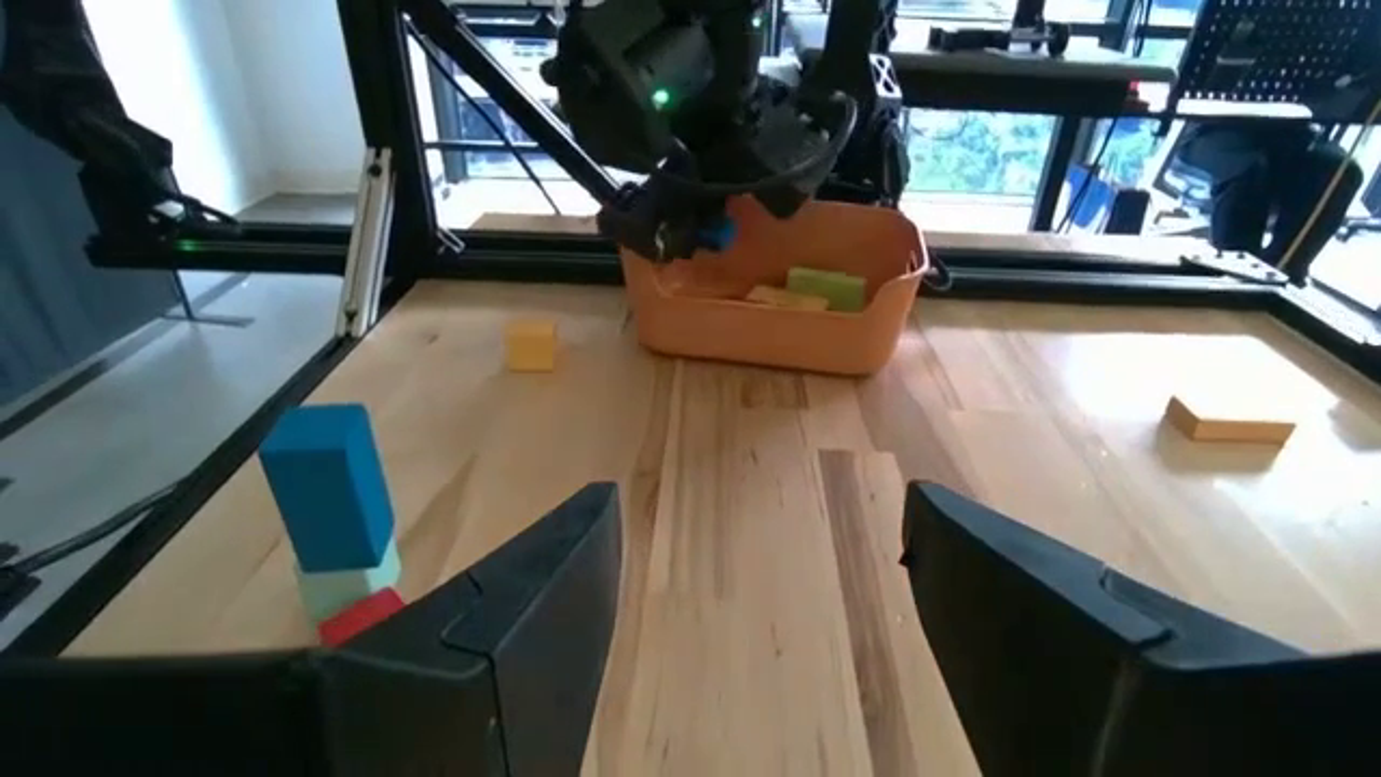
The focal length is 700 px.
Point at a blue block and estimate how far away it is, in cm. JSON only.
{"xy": [318, 454], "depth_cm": 24.7}
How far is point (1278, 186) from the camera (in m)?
2.182
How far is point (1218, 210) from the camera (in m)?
2.278
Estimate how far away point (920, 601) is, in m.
0.099
